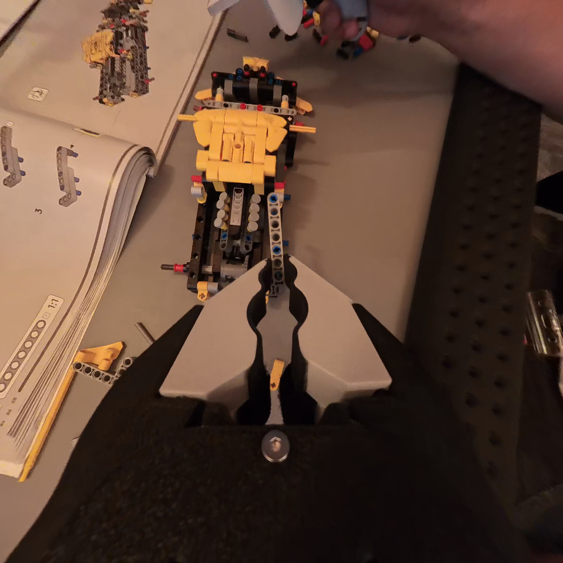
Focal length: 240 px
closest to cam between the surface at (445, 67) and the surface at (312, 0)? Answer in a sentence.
Between the surface at (445, 67) and the surface at (312, 0), the lens is nearest to the surface at (312, 0).

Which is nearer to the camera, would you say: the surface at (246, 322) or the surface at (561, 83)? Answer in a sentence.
For the surface at (246, 322) versus the surface at (561, 83), closer to the camera is the surface at (246, 322).

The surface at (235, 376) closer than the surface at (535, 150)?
yes

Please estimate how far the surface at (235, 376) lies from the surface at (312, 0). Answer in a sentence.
The actual distance between the surface at (235, 376) and the surface at (312, 0) is close to 0.286 meters.

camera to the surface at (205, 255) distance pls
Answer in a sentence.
The distance from the camera to the surface at (205, 255) is 0.202 meters.

